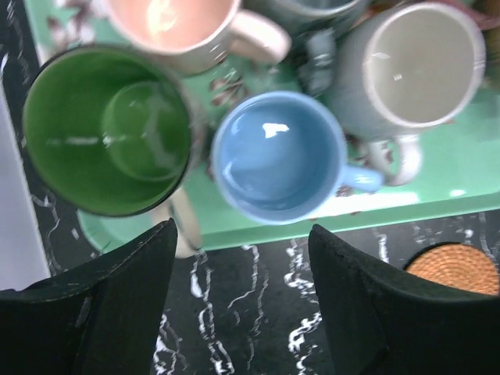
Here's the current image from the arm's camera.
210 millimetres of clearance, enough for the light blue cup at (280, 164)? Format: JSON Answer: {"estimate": true}
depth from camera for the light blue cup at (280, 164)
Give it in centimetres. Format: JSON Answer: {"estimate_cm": 28.4}
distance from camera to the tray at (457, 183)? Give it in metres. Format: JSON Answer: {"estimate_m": 0.302}
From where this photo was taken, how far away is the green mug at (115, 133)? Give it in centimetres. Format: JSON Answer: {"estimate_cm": 27.6}
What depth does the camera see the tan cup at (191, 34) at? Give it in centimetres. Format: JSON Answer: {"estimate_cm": 26.4}
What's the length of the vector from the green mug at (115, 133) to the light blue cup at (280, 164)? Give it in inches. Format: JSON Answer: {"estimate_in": 6.0}
